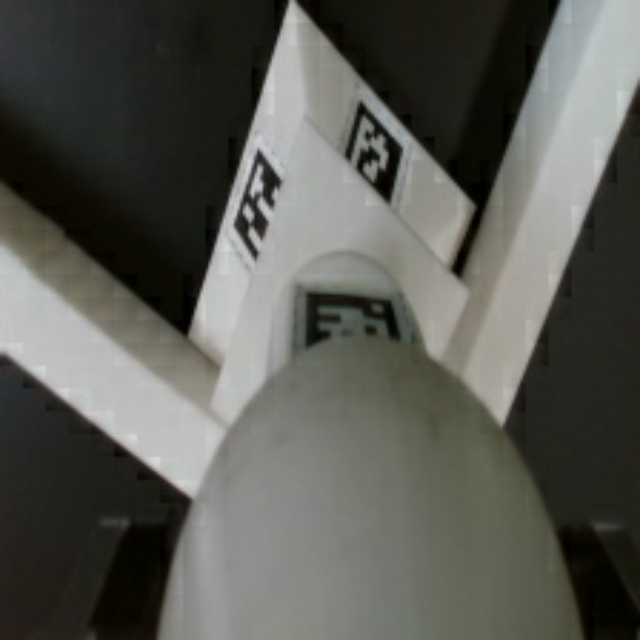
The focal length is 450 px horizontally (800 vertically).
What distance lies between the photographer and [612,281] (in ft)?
0.65

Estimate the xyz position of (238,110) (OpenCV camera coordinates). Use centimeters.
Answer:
(-3.4, -4.5, 17.8)

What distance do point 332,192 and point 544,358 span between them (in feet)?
0.42

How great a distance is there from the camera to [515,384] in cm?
16.5

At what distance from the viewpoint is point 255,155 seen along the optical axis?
0.550 ft

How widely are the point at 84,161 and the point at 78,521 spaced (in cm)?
9.1

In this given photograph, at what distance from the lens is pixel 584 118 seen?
15.3cm

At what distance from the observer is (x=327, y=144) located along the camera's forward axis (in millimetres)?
120

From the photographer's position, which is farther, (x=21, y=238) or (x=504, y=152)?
(x=504, y=152)

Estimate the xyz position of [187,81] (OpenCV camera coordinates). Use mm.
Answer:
(-53, -51, 175)

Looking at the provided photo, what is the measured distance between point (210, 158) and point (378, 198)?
0.09m

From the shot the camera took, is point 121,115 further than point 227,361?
Yes

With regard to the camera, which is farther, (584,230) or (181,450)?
(584,230)

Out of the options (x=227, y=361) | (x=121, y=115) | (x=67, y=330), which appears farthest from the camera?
(x=121, y=115)

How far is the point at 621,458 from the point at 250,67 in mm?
195

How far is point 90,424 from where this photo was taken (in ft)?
0.64

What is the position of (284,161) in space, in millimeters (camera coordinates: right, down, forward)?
(-14, -31, 161)

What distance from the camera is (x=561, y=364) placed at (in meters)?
0.20

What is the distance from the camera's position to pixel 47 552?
0.20 meters

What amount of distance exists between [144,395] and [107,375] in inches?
0.51

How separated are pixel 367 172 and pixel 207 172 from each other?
0.07 metres

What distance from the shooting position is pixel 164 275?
18.7cm

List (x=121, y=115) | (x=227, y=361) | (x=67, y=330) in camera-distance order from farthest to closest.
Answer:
(x=121, y=115), (x=67, y=330), (x=227, y=361)
